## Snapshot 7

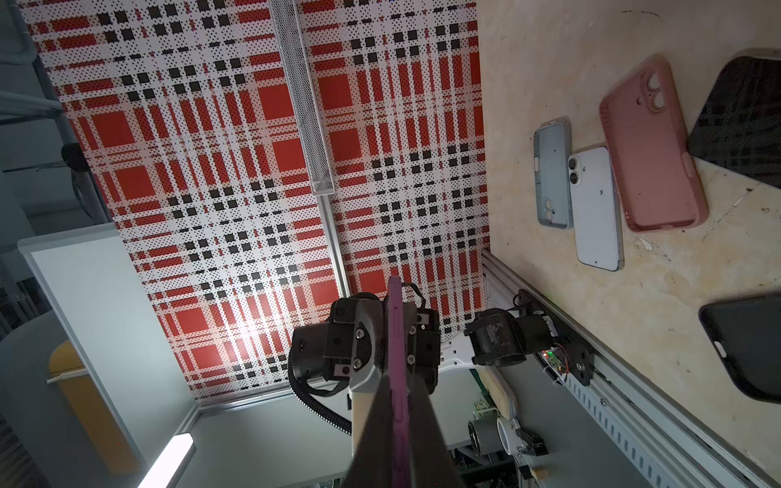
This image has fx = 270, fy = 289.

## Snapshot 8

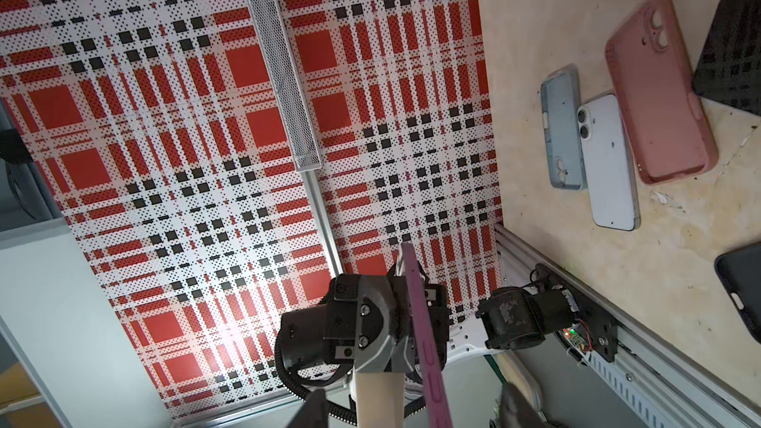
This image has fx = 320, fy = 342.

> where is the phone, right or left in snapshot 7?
right
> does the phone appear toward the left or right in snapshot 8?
right
